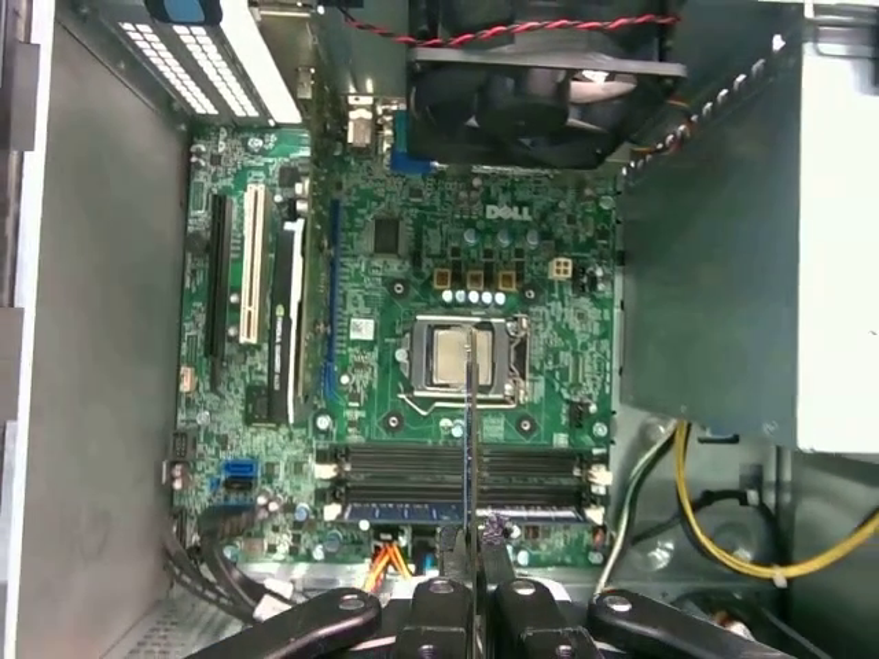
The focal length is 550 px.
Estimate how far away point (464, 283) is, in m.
0.312
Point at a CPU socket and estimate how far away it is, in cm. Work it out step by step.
Position in the image: (434, 367)
Edges: (408, 358), (526, 361)
Size in pixels = sqrt((526 - 408)**2 + (361 - 358)**2) = 118 px
Real size ~ 6.7 cm
Distance = focal length * real size / size in pixels = 550 * 6.7 / 118 = 31.2 cm
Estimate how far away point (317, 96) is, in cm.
24.8
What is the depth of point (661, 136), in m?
0.274
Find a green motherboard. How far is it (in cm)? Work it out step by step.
Position in the image: (344, 275)
Edges: (181, 335), (612, 353)
Size in pixels = sqrt((612 - 181)**2 + (353 - 335)**2) = 431 px
Real size ~ 24.5 cm
Distance = focal length * real size / size in pixels = 550 * 24.5 / 431 = 31.3 cm
